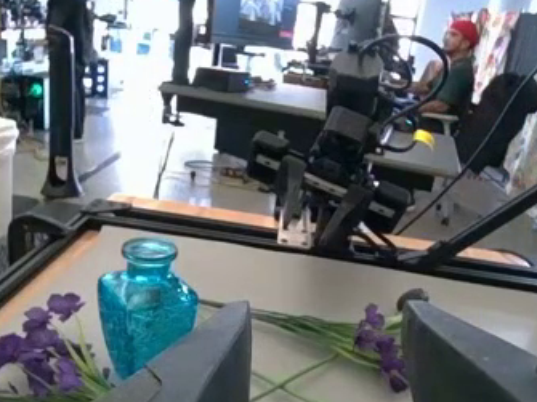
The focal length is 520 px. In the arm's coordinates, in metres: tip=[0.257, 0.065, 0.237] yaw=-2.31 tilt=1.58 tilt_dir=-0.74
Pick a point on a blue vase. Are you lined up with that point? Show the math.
Blue vase: pixel (146, 303)
Where the gripper would land if lowered straight down: below the image
Gap right in the image ≈ -0.104 m
Gap up in the image ≈ 0.284 m
Image right, in the arm's axes = (cos(yaw), sin(yaw)) = (cos(-2.31), sin(-2.31)) = (-0.674, -0.739)
Image up, in the arm's axes = (-sin(yaw), cos(yaw)) = (0.739, -0.674)
Move = gap right × image right + gap up × image up = -0.104 × (-0.674, -0.739) + 0.284 × (0.739, -0.674) = (0.280, -0.115) m
Target = tip + move = (0.257, 0.065) + (0.280, -0.115) = (0.537, -0.050) m
Length of the move = √(0.280² + (-0.115)²) = 0.303 m
Lined up (within 0.02 m)? 0.303 ≥ 0.02, so no
